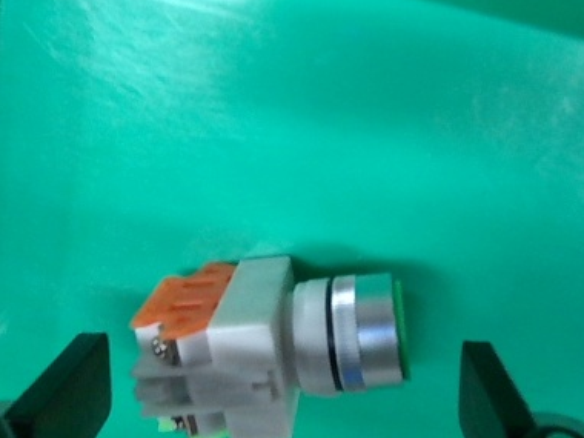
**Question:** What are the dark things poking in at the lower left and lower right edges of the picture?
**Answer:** The gripper's fingers

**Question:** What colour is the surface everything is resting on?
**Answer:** Bright green, slightly teal

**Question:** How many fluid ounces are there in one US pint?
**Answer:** 16 fluid ounces

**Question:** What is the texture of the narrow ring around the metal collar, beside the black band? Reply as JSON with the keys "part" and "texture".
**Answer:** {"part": "metal ring", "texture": "finely ridged"}

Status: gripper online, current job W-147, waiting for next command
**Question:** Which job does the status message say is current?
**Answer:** W-147

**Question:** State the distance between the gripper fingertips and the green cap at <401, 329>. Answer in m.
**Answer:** 0.044

